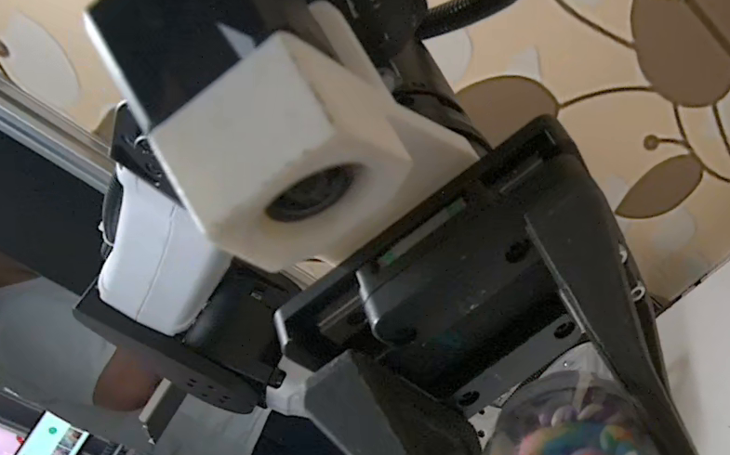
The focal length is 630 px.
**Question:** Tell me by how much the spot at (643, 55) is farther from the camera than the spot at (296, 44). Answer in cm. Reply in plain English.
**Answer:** Along the depth axis, the spot at (643, 55) lies beyond the spot at (296, 44) by 48.9 centimeters.

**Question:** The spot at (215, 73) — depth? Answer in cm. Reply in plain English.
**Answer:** The distance from the camera to the spot at (215, 73) is 11.5 centimeters.

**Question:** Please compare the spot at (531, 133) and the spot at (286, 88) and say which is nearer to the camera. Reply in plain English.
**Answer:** In the comparison between the spot at (531, 133) and the spot at (286, 88), the closer to the camera is the spot at (286, 88).

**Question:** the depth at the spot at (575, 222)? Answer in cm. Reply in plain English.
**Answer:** Along the camera's viewing axis, the spot at (575, 222) is 15.5 centimeters out.

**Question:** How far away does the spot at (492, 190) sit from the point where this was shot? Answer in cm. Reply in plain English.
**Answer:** Relative to the camera, the spot at (492, 190) sits at a depth of 17.8 centimeters.

